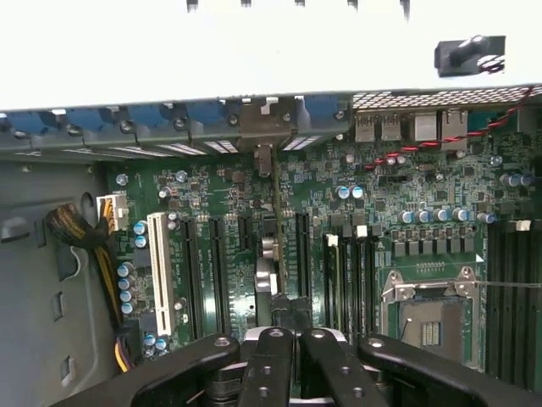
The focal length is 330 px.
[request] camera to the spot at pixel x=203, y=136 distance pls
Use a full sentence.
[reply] The distance from the camera to the spot at pixel x=203, y=136 is 12.9 centimetres.
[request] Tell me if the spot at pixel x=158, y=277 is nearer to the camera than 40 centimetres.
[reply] yep
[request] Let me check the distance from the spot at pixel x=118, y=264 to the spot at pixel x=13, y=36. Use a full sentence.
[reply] Measured in 3D, the distance from the spot at pixel x=118, y=264 to the spot at pixel x=13, y=36 is 18.5 centimetres.
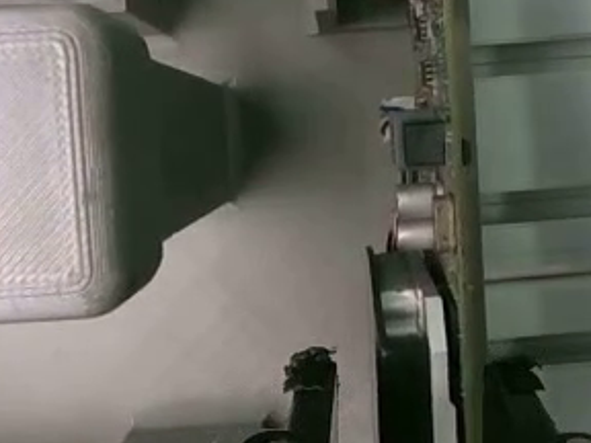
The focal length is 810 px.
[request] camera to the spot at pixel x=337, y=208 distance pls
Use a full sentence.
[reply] The distance from the camera to the spot at pixel x=337, y=208 is 21.4 centimetres.
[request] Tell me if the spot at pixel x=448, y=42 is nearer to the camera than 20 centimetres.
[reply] yep
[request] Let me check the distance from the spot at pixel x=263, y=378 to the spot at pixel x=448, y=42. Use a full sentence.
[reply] Measured in 3D, the distance from the spot at pixel x=263, y=378 to the spot at pixel x=448, y=42 is 12.0 centimetres.
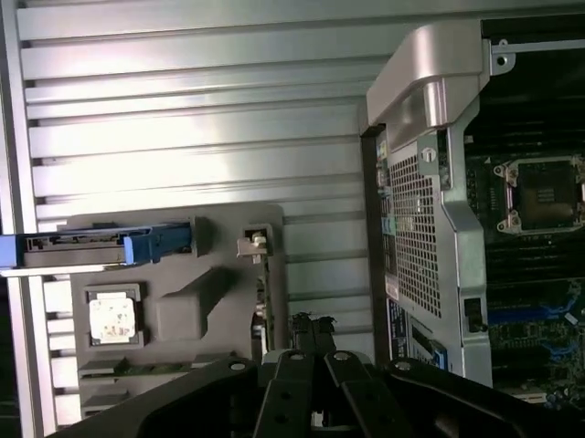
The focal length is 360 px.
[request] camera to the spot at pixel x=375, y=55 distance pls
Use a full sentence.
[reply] The distance from the camera to the spot at pixel x=375, y=55 is 36.4 centimetres.
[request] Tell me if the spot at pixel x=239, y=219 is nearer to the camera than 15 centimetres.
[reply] nope
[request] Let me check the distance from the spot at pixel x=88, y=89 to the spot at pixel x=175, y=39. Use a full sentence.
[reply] Measured in 3D, the distance from the spot at pixel x=88, y=89 to the spot at pixel x=175, y=39 is 10.3 centimetres.
